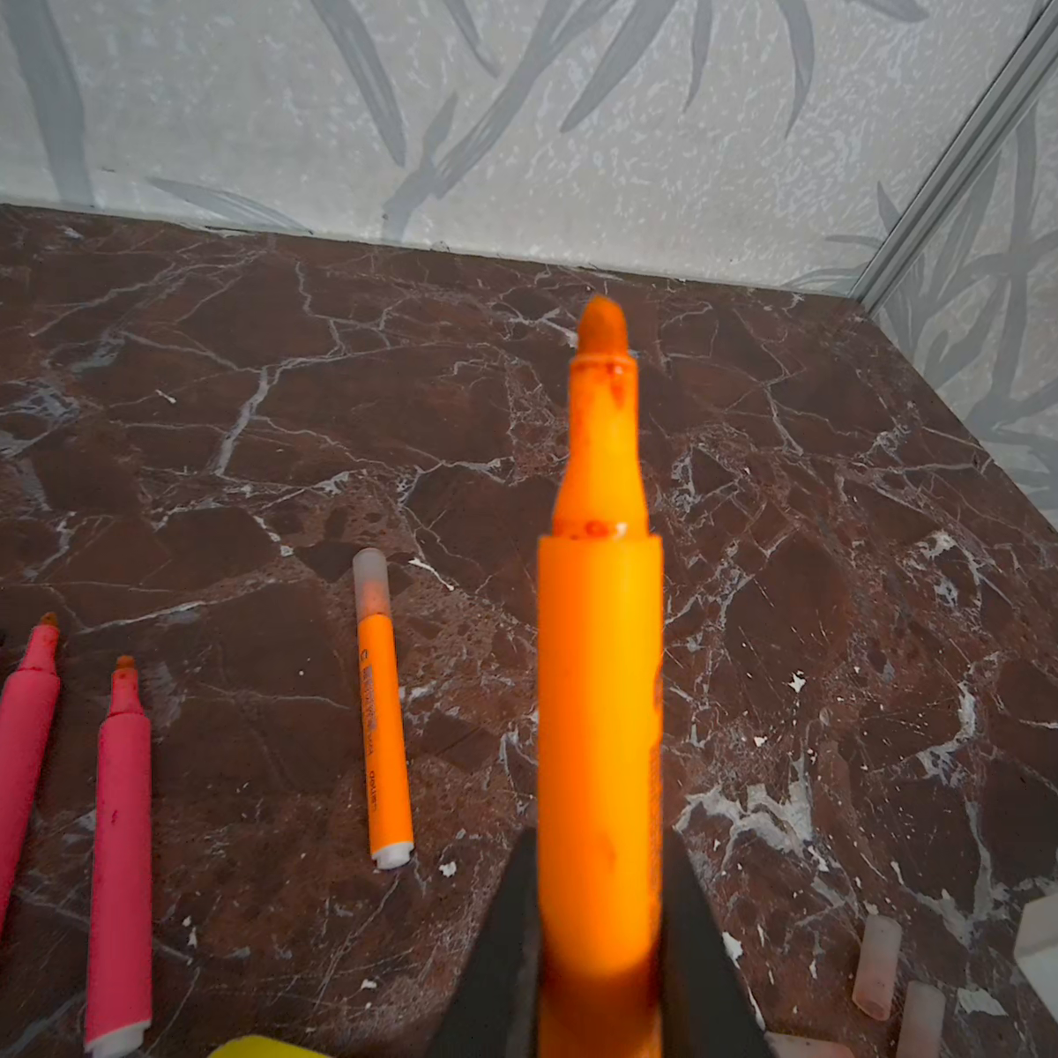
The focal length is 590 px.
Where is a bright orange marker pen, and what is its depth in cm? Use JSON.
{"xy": [599, 677], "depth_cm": 6.4}
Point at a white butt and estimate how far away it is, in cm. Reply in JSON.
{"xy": [392, 858], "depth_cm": 22.5}
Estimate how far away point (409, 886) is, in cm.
23.0
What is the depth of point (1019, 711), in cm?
41.1
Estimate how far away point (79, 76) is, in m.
0.359
